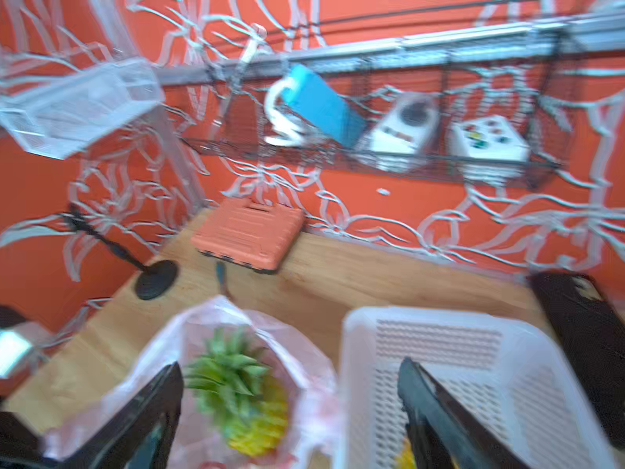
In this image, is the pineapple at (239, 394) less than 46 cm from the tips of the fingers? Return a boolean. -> True
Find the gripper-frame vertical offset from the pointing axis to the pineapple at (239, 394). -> Down by 19.0 cm
